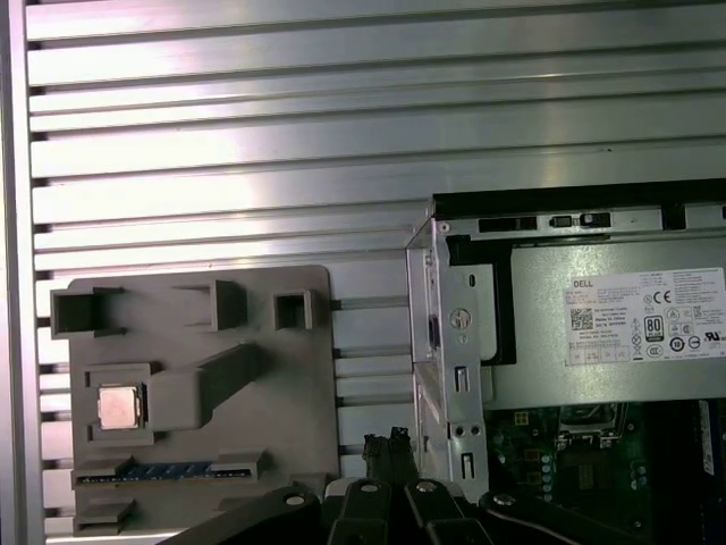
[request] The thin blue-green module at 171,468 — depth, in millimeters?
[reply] About 354 mm from the camera.
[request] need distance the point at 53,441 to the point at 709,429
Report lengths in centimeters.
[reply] 51.7 cm or so.
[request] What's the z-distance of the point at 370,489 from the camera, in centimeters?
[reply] About 10.8 cm.
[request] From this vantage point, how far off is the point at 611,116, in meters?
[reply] About 0.375 m from the camera.
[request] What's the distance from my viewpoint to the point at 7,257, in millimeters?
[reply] Estimated at 381 mm.
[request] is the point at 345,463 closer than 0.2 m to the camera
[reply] No.
